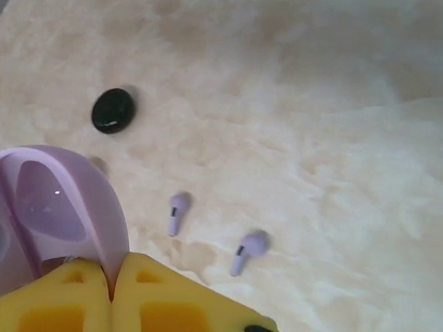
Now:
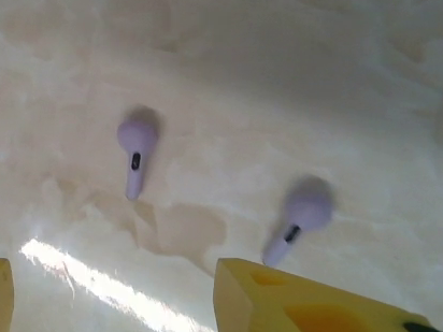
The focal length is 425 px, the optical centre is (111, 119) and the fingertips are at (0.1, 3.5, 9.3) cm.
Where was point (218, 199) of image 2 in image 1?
[214, 240]
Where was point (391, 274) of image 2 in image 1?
[298, 286]
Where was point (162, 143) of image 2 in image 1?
[192, 210]
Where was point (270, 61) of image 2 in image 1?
[246, 172]
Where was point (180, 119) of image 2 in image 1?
[201, 198]
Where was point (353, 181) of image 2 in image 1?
[280, 232]
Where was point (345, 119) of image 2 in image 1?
[278, 201]
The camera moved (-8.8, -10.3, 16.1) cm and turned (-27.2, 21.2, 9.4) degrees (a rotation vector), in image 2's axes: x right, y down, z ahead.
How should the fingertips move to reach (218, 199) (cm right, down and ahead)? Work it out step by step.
Same point in image 1: (214, 240)
Lens distortion: small
Corrected for the turn = (214, 240) rotated by (27.2, -21.2, -9.4) degrees = (53, 27)
Shift in y = 27 − 199 = -172 px
Pixels from centre = 27 − 119 = -92 px
Depth = (focal length × move down − pixels from centre × move ahead) ÷ shift = (425 × (-10.3) − (-92) × 16.1) ÷ (-172) = (-4377.5 − (-1481.2)) ÷ (-172) = -2896.3 ÷ (-172) = 16.8 cm
Right of the camera = (x − centre x) × depth ÷ focal length = (218 − 111) × 16.8 ÷ 425 = 4.2 cm
Down from the camera = (y − centre y) × depth ÷ focal length = (199 − 119) × 16.8 ÷ 425 = 3.2 cm
Offset = (right, down, depth) − fingertips = (4.2, 3.2, 16.8) − (0.1, 3.5, 9.3) = (4.1, -0.3, 7.5) cm
Is that point where the fingertips would close? no
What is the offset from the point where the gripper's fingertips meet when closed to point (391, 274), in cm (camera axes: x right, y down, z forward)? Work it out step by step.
Same point in image 1: (298, 286)
Lens distortion: small
Corrected for the turn = (298, 286) rotated by (27.2, -21.2, -9.4) degrees = (129, 54)
Shift in x = 129 − 391 = -262 px
Pixels from centre = 129 − 111 = 18 px
Depth = (focal length × move right − pixels from centre × move ahead) ÷ shift = (425 × (-8.8) − 18 × 16.1) ÷ (-262) = (-3740 − 289.8) ÷ (-262) = -4029.8 ÷ (-262) = 15.4 cm
Right of the camera ≈ 10.3 cm
Down from the camera ≈ 5.7 cm
Offset = (right, down, depth) − fingertips = (10.3, 5.7, 15.4) − (0.1, 3.5, 9.3) = (10.2, 2.2, 6.1) cm
Is that point where the fingertips would close? no
